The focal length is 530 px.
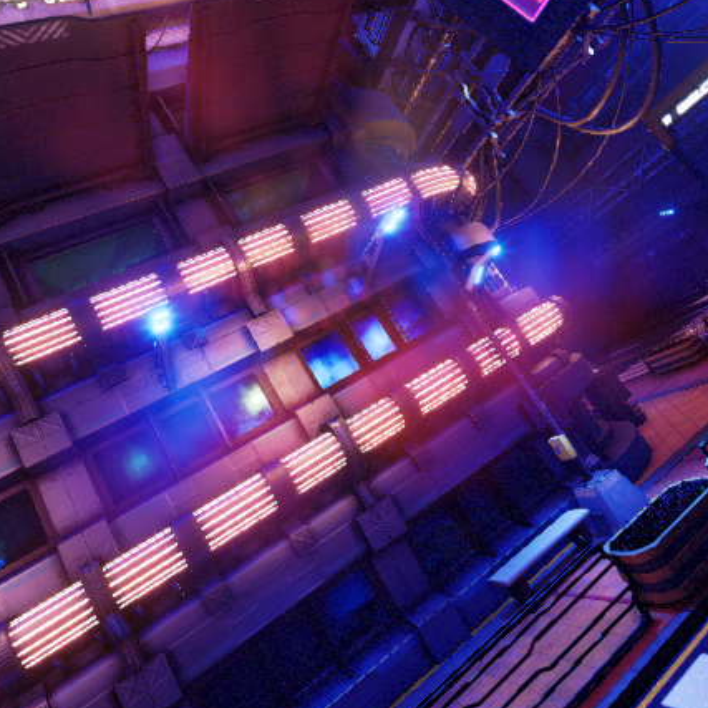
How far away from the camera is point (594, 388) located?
18.3 meters

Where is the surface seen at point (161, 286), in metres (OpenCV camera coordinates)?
(-4.05, -1.46, 10.73)

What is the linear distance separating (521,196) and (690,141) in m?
14.9

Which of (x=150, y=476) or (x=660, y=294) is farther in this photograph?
(x=660, y=294)

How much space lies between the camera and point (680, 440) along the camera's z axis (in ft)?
48.5

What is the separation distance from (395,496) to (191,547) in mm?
4393

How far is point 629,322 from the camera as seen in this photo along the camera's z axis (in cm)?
4445

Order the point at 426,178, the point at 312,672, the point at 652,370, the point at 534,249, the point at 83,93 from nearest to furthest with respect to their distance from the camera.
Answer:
the point at 83,93
the point at 312,672
the point at 426,178
the point at 652,370
the point at 534,249

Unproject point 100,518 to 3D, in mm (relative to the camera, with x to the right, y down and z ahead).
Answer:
(-4793, 3029, 10017)

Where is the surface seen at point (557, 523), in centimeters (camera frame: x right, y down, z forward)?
(417, 341, 1189)

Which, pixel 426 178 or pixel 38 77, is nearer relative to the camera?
pixel 38 77

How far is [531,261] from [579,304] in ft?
16.3

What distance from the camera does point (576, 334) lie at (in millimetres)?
43846

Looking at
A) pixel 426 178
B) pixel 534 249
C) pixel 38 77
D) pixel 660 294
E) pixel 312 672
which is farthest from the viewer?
pixel 534 249

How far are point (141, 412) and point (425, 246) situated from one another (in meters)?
8.12

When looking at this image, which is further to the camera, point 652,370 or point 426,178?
point 652,370

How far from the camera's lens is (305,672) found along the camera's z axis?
10902mm

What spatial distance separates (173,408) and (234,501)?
107 inches

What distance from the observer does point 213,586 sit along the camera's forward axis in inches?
398

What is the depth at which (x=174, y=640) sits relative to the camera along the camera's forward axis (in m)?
9.71

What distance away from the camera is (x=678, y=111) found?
41.3 ft

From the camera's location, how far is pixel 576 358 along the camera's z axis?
1537 cm

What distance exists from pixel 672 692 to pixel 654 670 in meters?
0.40
